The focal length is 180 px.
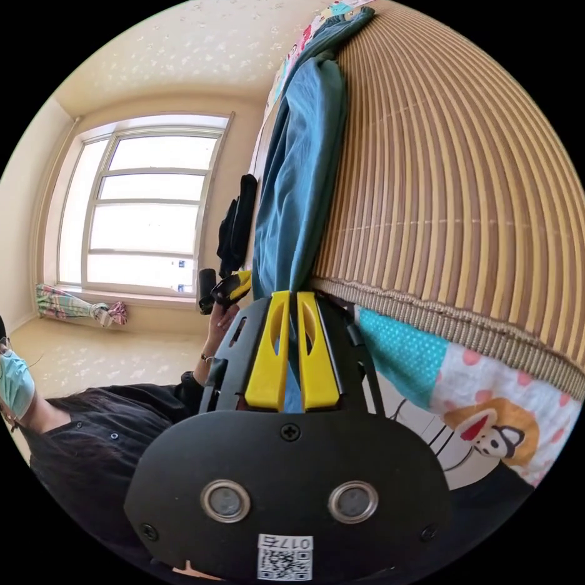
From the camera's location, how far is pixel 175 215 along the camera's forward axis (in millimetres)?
1224

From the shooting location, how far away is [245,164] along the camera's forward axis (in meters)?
1.160

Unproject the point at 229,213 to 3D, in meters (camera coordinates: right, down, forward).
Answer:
(-0.246, -0.313, 0.628)

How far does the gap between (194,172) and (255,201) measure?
3.826 feet

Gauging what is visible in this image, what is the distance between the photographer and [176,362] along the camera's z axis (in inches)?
37.63

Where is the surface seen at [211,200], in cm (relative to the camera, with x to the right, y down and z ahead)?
(-61.9, -71.1, 116.7)

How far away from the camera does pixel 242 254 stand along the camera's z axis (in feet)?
2.061

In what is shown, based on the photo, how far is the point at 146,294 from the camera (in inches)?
48.33

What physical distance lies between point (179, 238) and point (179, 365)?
3.352 feet

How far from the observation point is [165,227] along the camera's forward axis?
121.1 cm

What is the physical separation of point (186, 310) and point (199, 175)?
1.178m

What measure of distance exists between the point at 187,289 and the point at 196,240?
1.363ft

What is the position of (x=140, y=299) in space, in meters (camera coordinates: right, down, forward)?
(-1.238, 0.044, 1.104)

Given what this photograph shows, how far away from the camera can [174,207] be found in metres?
1.202

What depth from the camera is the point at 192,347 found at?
117.5 cm

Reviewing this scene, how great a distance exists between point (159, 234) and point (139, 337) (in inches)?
34.87

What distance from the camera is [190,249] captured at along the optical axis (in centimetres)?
133.0

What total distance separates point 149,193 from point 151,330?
3.969 ft
